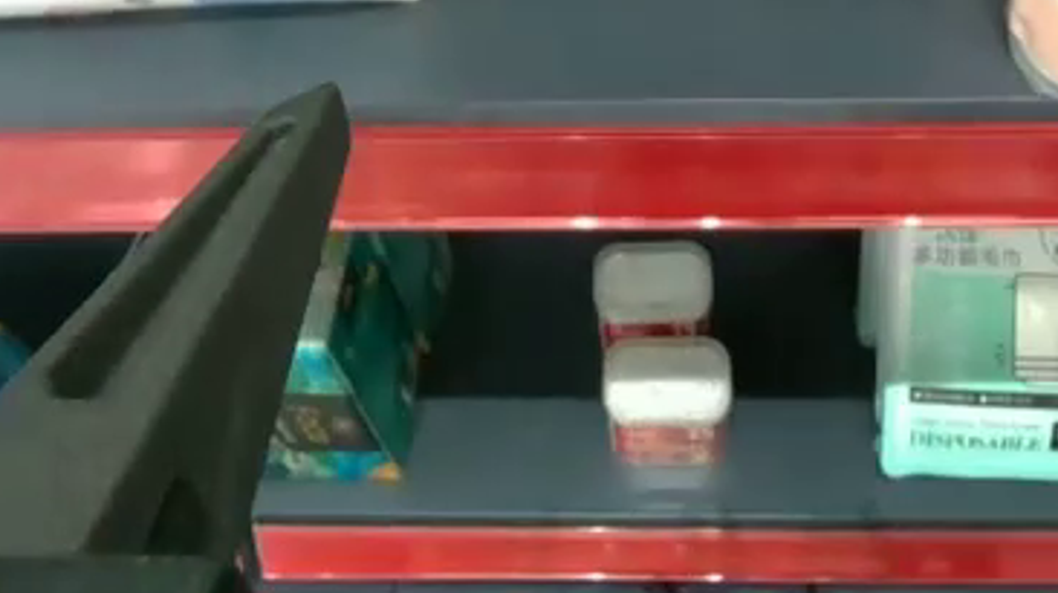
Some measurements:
Which way should the gripper drift, right or left, to bump into the teal box located at [345, 409]?
left

Which side should I shove the teal box located at [345, 409] from, right or left, so it slides out of the frame across the more distant side edge?
left

